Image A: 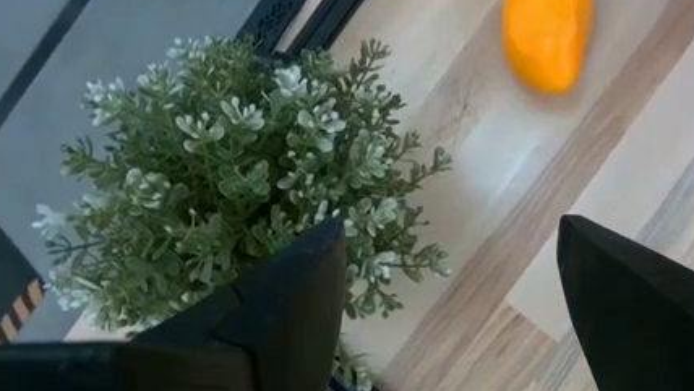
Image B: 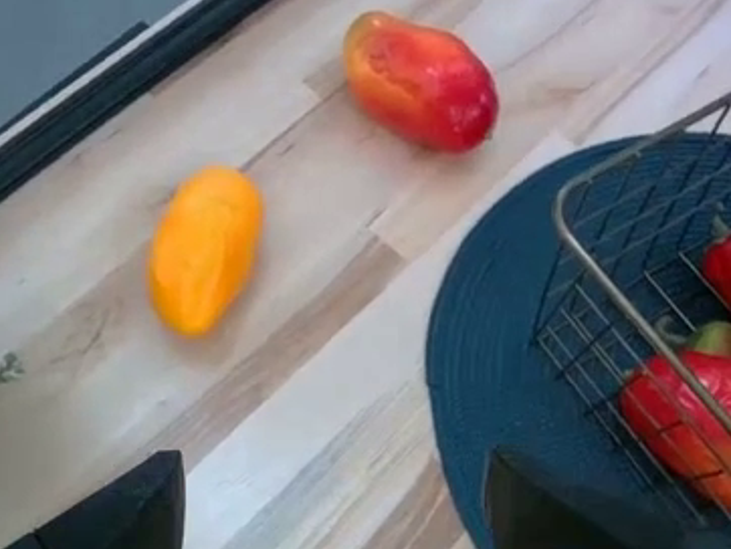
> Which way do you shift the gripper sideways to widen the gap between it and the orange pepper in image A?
left
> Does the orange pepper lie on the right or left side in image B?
left
